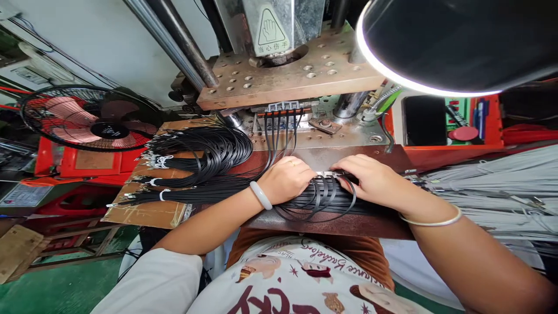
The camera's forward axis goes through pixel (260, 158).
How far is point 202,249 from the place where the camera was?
22.5 cm

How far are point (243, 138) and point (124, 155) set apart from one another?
0.863m

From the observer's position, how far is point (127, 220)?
0.333 m

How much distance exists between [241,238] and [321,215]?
1.018 ft

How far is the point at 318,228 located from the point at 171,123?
602mm

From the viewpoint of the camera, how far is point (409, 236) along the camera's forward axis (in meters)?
0.222

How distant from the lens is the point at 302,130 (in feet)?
1.210

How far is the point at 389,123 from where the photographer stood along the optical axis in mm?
336

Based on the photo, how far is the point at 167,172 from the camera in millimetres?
385

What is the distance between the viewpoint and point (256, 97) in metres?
0.197

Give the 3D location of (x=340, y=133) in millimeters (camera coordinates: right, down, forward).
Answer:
(198, -82, 340)

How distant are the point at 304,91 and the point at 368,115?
0.813ft

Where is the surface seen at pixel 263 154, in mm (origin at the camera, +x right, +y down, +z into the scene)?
(6, -15, 357)

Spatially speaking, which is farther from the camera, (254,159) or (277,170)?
(254,159)

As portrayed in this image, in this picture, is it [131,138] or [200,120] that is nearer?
[200,120]

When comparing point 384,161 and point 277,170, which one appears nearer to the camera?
point 277,170

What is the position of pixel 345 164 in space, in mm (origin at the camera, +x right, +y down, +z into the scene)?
(143, 14, 233)

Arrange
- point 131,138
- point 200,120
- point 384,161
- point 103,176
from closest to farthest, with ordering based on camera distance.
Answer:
point 384,161 → point 200,120 → point 131,138 → point 103,176

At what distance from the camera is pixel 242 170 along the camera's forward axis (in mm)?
339

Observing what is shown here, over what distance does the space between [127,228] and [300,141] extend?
193.0 centimetres

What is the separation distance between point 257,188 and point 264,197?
0.073 feet

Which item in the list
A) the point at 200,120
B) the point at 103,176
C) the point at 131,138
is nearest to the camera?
the point at 200,120

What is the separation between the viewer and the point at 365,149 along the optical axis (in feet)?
1.003
